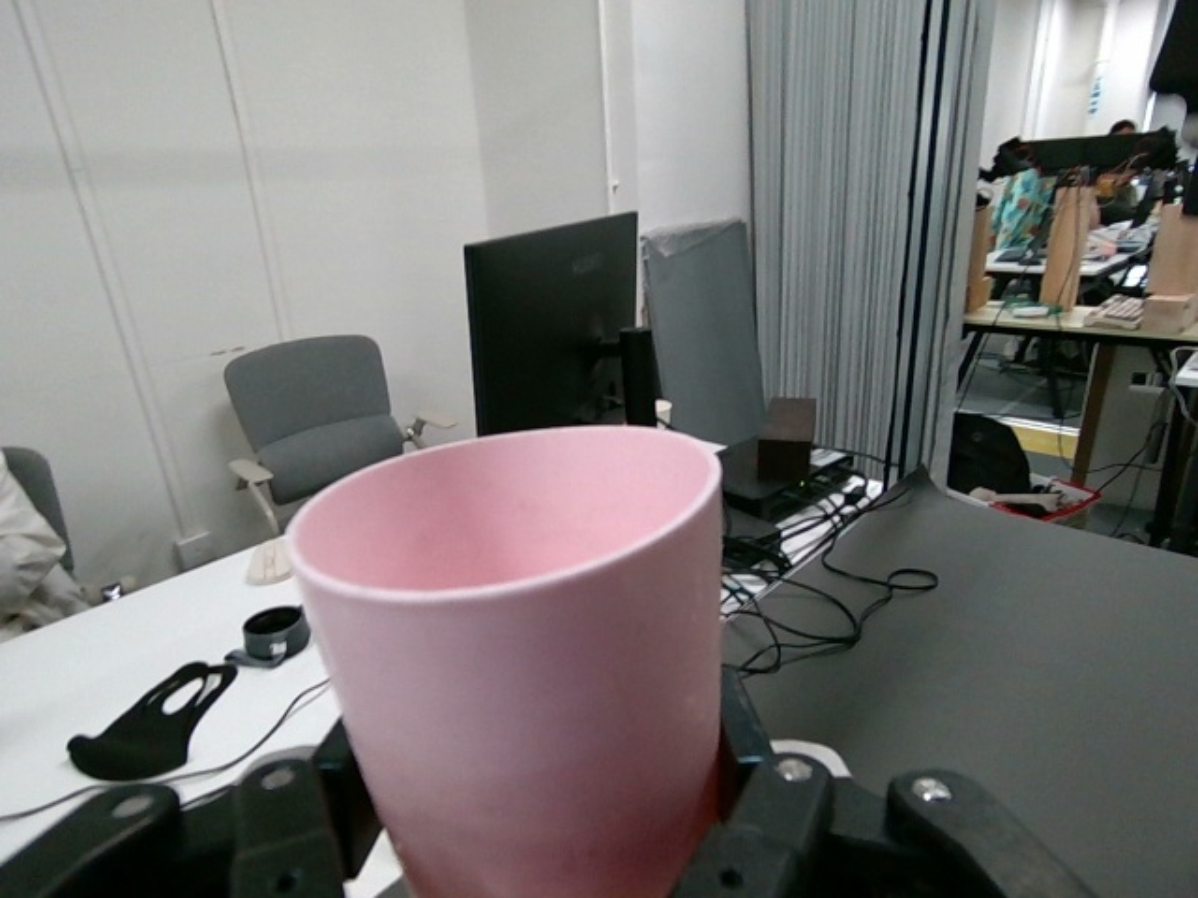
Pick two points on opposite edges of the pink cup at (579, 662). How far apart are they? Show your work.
Physical span: about 5.8 cm
Opposite edges: (324, 662), (719, 662)
Span in the image = 719 - 324 = 395 px
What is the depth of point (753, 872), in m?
0.08
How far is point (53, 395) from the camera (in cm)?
180.6
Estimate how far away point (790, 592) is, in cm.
92.5
